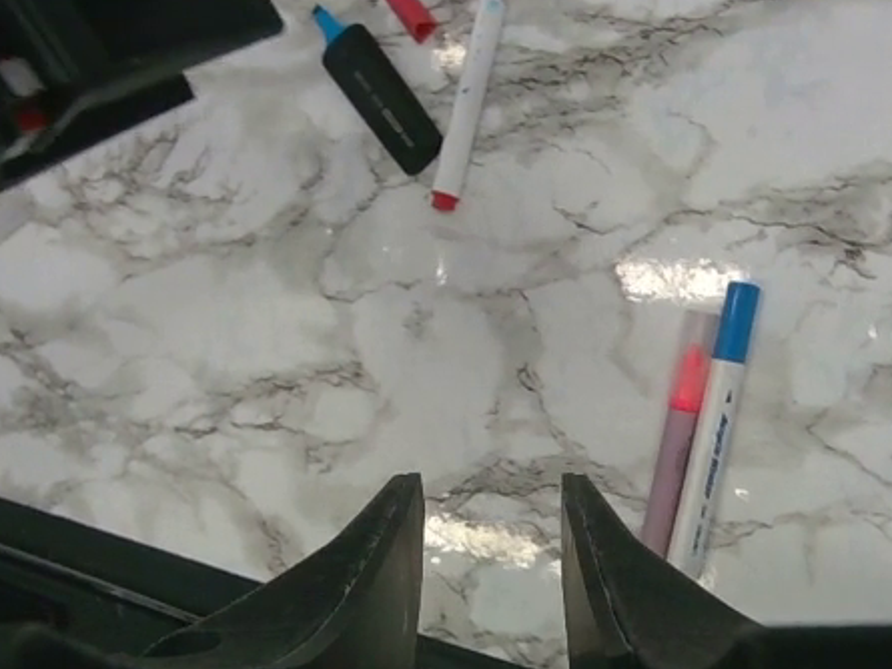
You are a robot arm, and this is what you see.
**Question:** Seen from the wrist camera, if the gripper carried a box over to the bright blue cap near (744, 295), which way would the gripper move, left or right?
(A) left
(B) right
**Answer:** (B) right

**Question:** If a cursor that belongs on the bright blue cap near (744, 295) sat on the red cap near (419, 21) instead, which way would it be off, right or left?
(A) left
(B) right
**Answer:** (A) left

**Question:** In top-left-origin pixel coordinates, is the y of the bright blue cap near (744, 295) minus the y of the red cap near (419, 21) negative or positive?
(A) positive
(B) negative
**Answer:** (A) positive

